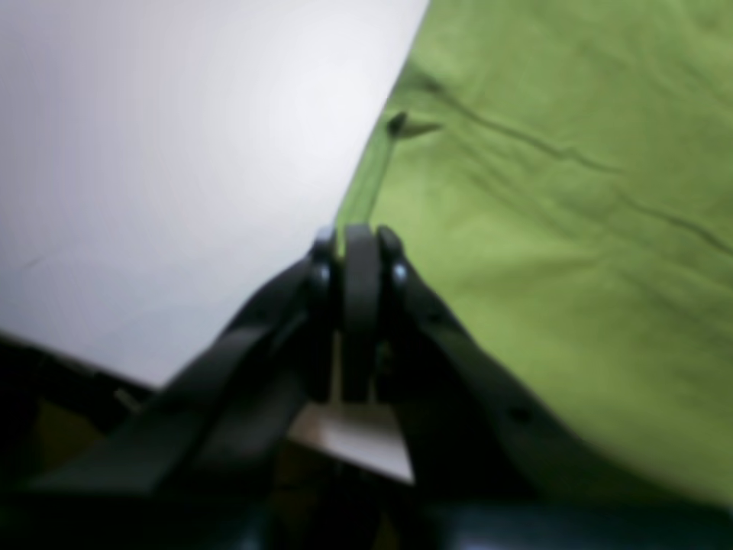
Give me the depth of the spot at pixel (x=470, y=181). 185 mm
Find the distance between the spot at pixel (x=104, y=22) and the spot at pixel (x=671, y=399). 295 mm
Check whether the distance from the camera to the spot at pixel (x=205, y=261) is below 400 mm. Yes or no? yes
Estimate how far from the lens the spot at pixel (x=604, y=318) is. 189 mm
